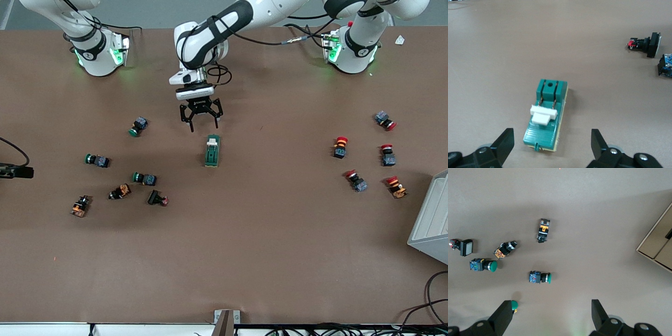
Prompt: How far is the cardboard box at <658, 245> beyond where the jaws currently end, along the gripper axis?
Options: 15.5 cm | 26.4 cm
Response: 26.4 cm

Prompt: Relative to the gripper, how far over to the left or right is the cardboard box at <658, 245>?
Options: 32.0 cm right | 32.0 cm left
Response: 32.0 cm right

